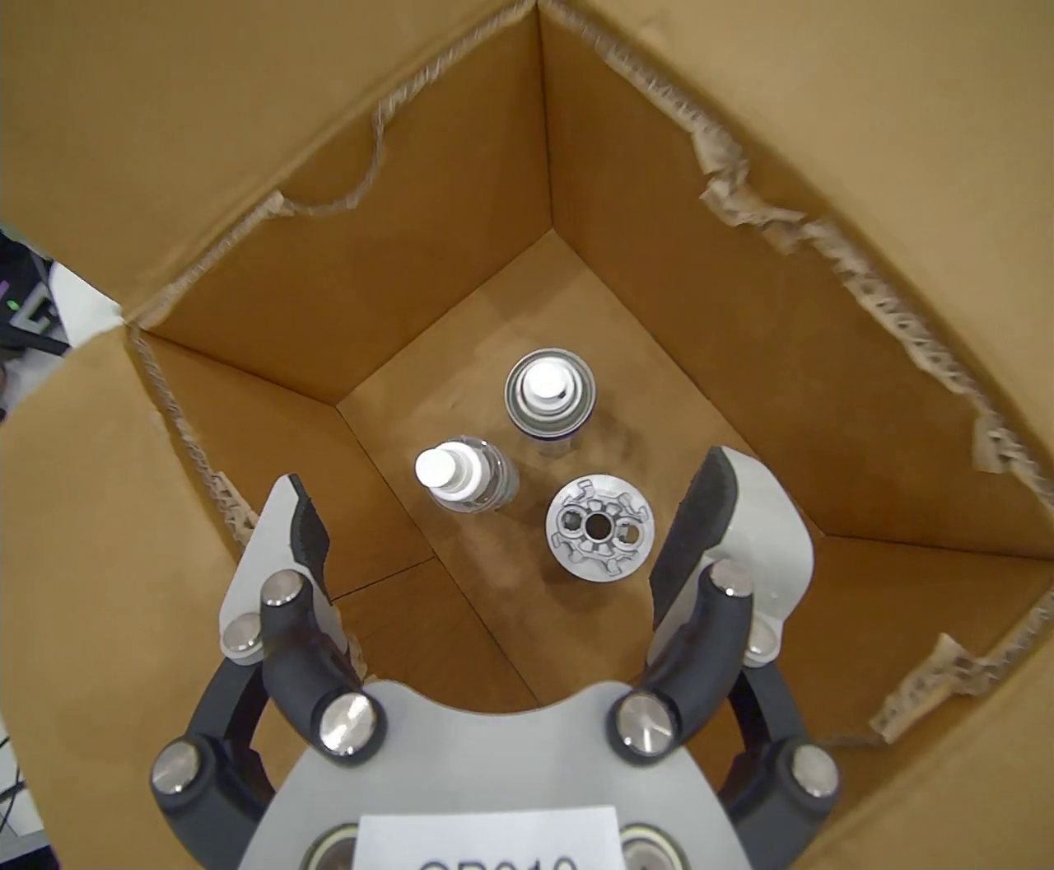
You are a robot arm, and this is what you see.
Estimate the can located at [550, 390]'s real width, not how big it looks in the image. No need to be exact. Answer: ~2 in
